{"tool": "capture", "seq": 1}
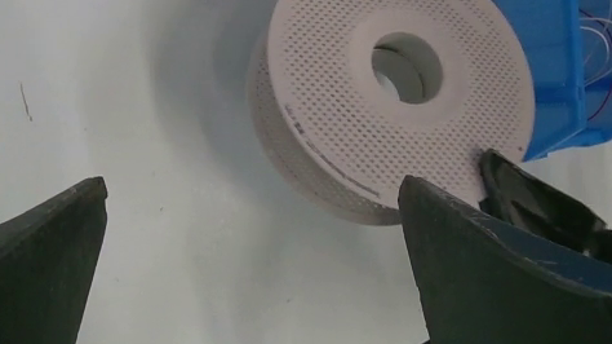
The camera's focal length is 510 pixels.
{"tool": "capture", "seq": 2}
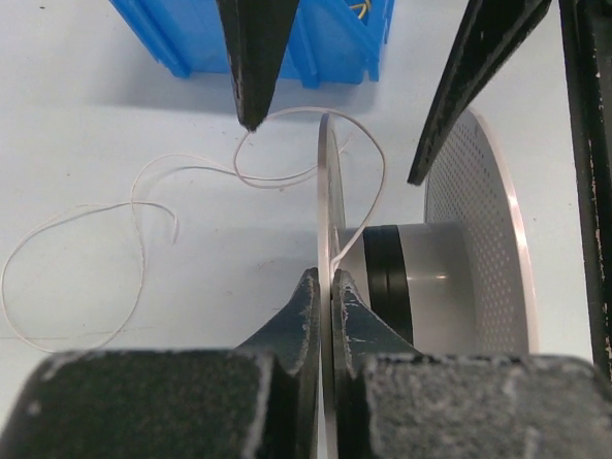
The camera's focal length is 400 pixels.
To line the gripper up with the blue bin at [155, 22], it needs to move 15 cm left.
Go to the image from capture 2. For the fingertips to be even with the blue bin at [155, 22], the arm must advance 27 cm.
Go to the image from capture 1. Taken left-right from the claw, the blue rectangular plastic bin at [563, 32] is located 28 cm right.
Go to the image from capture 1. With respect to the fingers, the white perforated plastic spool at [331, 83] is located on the right.
